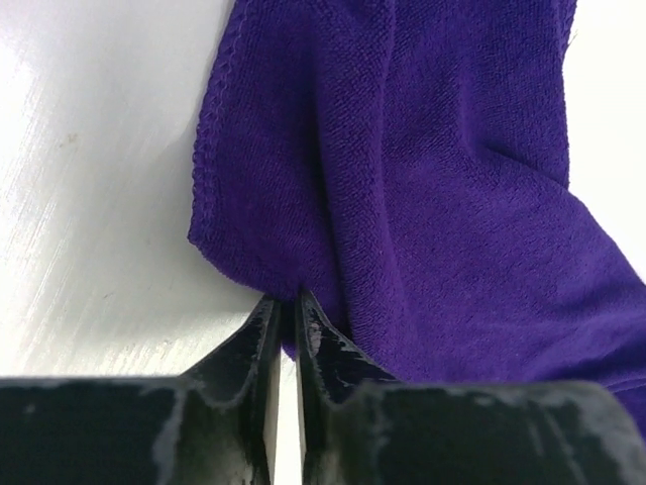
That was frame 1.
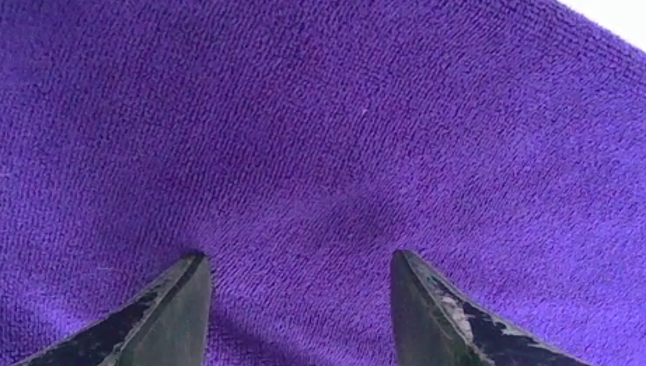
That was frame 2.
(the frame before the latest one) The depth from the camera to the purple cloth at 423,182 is 16 cm.
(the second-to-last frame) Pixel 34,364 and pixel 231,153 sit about 8 cm from each other.
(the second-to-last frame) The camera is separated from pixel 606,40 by 19 cm.
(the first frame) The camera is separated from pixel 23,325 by 11 cm.
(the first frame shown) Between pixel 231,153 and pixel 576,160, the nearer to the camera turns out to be pixel 231,153.
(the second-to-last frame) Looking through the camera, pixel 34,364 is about 12 cm away.
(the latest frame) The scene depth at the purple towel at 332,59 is 13 cm.
